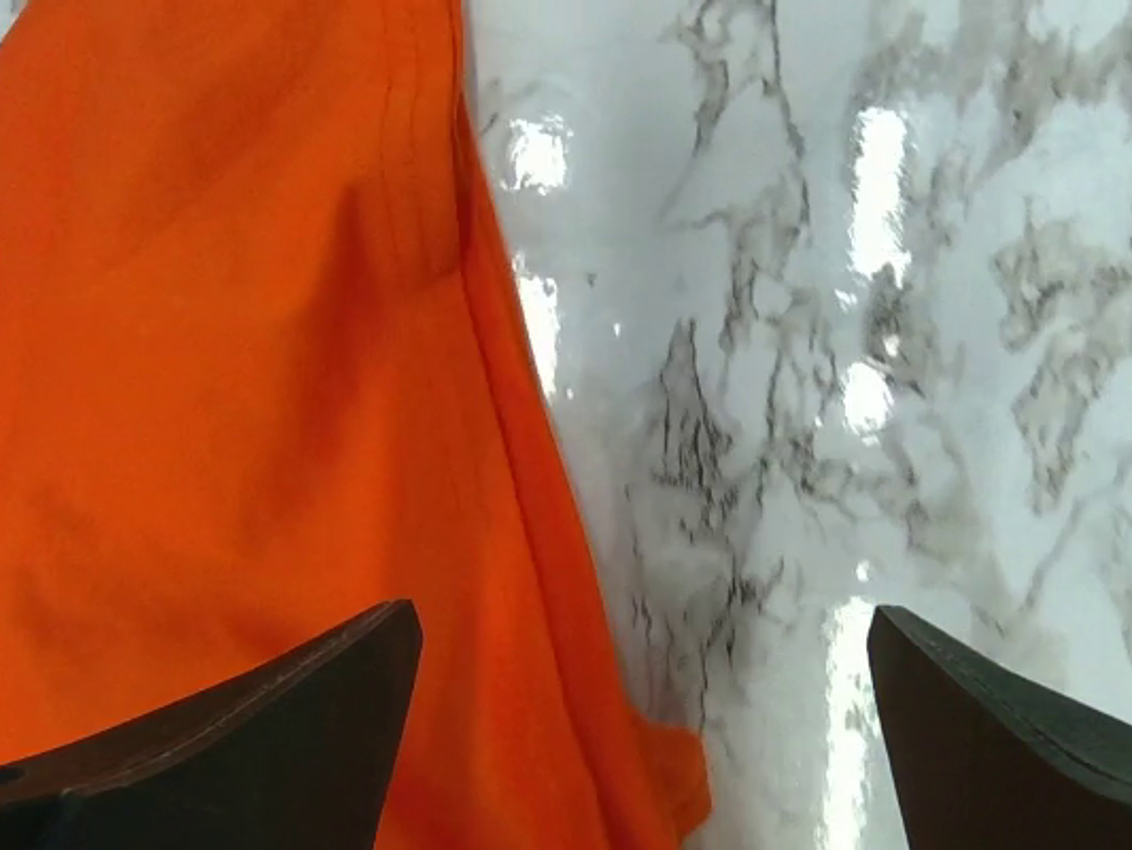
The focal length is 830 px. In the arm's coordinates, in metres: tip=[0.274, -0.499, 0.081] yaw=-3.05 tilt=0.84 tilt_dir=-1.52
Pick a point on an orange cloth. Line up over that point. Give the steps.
Orange cloth: pixel (266, 423)
Where the gripper would land: (634, 590)
Error right in the image ≈ -0.080 m
Error up in the image ≈ 0.038 m
Image right, in the arm's axes = (cos(yaw), sin(yaw)) = (cos(-3.05), sin(-3.05)) = (-0.996, -0.091)
Image up, in the arm's axes = (-sin(yaw), cos(yaw)) = (0.091, -0.996)
Move = error right × image right + error up × image up = -0.080 × (-0.996, -0.091) + 0.038 × (0.091, -0.996) = (0.083, -0.031) m
Target = tip + move = (0.274, -0.499) + (0.083, -0.031) = (0.357, -0.530) m
Distance to move = √(0.083² + (-0.031)²) = 0.089 m
Lined up before moving (within 0.02 m)? 0.089 ≥ 0.02, so no
